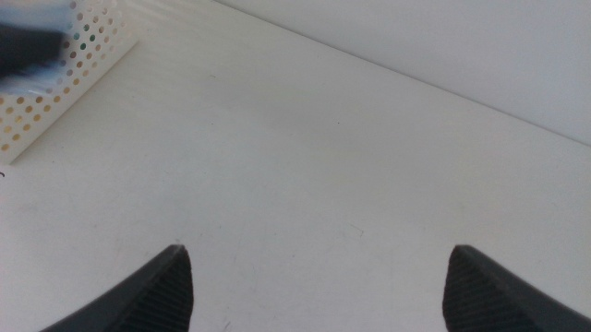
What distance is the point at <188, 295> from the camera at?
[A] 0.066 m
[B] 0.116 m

B

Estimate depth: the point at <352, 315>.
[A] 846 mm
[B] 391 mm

B

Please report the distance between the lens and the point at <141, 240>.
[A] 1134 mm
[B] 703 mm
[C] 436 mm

C

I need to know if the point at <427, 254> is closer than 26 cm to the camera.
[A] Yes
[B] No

B

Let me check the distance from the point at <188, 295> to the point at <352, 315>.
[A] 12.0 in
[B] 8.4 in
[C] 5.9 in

A

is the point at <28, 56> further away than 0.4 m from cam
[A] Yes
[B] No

B

